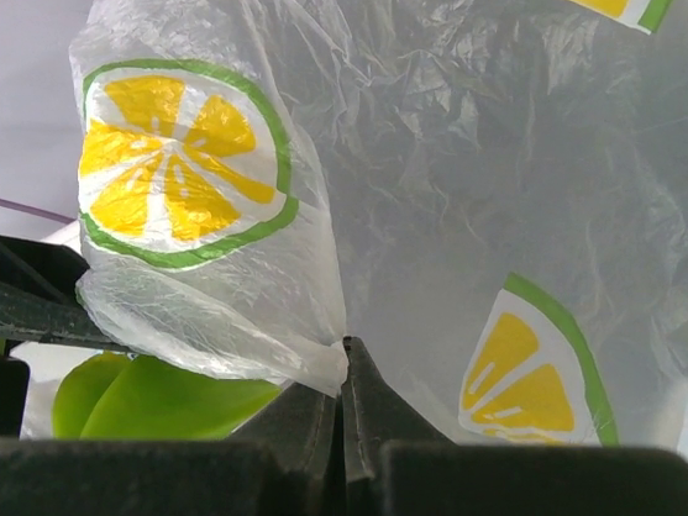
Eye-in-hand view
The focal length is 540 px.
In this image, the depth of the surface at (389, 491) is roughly 3.4 cm.
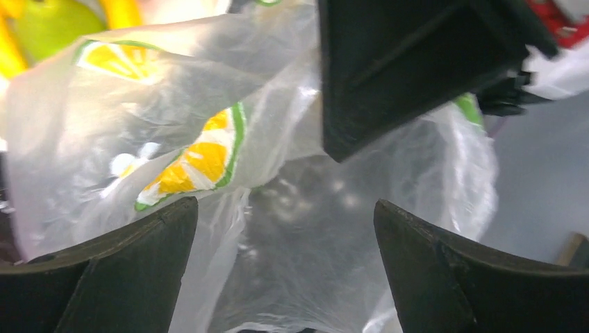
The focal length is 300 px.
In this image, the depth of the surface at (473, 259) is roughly 7.4 cm.
